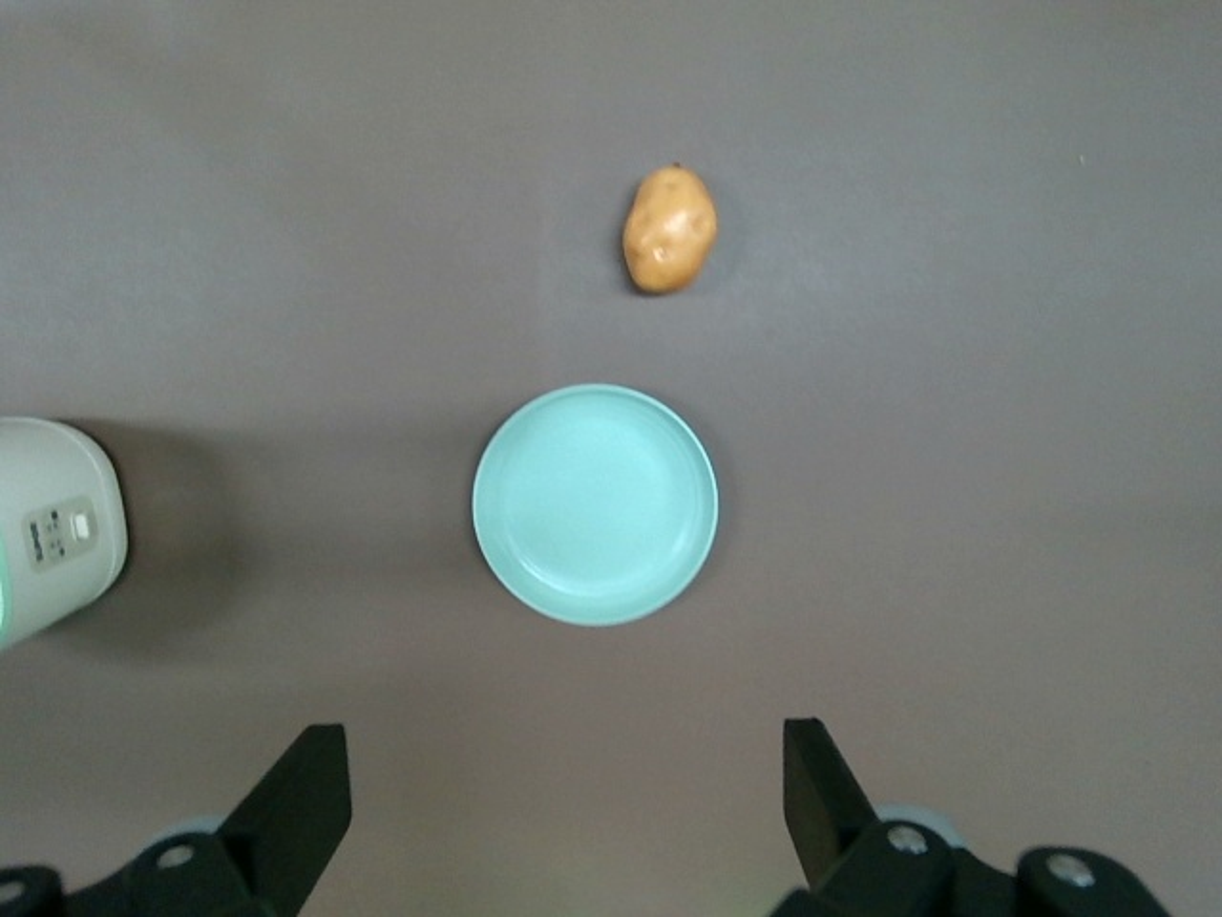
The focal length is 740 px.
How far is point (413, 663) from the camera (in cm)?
64.1
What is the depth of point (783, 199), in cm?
57.9
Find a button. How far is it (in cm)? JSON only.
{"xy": [81, 520], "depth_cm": 54.8}
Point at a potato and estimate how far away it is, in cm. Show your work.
Location: (669, 228)
Edges: (645, 291), (693, 172)
Size in pixels = √((693 − 645)² + (291 − 172)²) = 128 px
Real size ≈ 9.1 cm
Depth = focal length × real size ÷ size in pixels = 740 × 9.1 ÷ 128 = 52.6 cm
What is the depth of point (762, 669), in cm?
64.5
